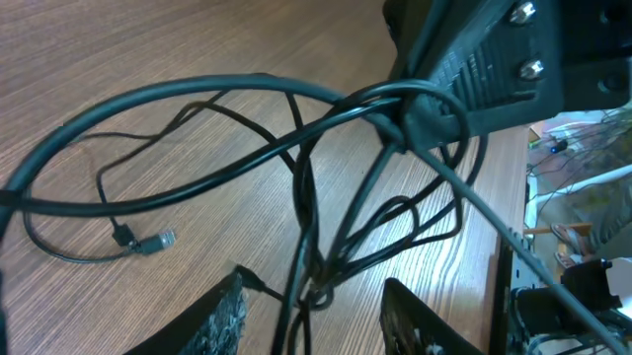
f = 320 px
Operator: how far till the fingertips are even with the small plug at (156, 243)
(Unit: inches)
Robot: Looks like 6.8in.
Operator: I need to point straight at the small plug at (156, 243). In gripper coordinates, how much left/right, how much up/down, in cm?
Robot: It's 15.2cm to the left and 11.6cm down.
